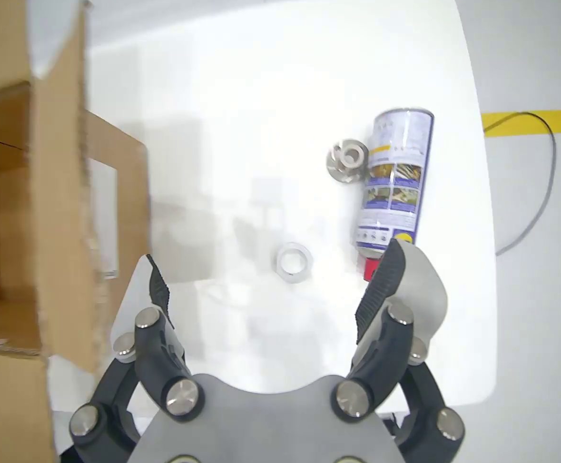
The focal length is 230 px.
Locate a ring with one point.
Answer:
(293, 261)

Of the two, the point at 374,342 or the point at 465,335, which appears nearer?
the point at 374,342

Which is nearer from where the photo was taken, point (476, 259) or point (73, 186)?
point (73, 186)

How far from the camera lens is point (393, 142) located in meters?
0.25

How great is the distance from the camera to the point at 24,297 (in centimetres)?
34.0

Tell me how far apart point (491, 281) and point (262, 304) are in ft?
1.02

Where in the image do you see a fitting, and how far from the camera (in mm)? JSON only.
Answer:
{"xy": [347, 161], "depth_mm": 297}

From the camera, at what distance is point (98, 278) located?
0.12 meters

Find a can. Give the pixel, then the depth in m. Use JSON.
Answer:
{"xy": [395, 184], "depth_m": 0.246}

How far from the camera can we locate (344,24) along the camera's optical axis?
299mm

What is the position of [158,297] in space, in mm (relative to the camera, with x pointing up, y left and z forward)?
(-29, 52, 95)

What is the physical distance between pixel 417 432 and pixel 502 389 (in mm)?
1325

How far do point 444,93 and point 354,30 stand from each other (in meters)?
0.15

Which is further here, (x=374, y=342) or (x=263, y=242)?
(x=263, y=242)

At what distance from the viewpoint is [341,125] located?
305 mm

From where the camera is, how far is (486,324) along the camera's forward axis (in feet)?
0.97

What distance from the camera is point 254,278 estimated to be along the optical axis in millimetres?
321

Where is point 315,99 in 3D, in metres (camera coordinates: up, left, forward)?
(0.177, -0.047, 0.306)

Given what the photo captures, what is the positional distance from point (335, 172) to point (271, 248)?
0.14 metres

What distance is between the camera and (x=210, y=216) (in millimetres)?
323
